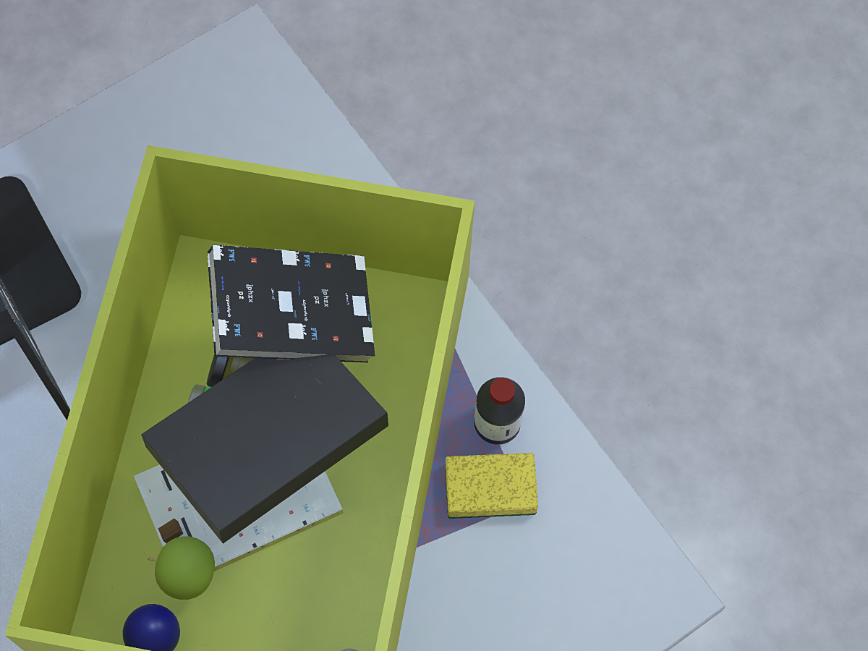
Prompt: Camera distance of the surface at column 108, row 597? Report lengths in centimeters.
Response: 186

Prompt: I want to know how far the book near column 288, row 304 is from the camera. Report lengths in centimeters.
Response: 181

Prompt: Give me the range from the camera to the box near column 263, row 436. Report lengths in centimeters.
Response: 176

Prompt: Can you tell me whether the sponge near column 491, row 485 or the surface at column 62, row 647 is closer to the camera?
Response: surface at column 62, row 647

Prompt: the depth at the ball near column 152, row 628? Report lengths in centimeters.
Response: 178

